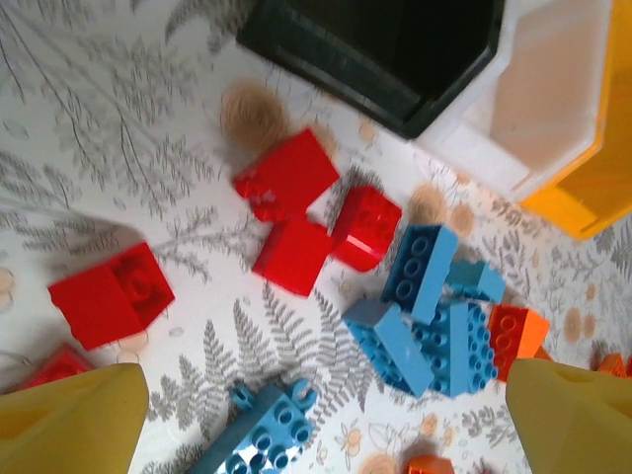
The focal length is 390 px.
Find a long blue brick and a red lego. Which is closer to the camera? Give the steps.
Long blue brick: at (413, 286), depth ≈ 24.8 cm
Red lego: at (111, 301), depth ≈ 15.0 cm
Comparison: 15.0 < 24.8
Closer to the camera: red lego
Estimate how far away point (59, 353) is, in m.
0.153
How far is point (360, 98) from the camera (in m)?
0.212
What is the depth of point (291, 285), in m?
0.208
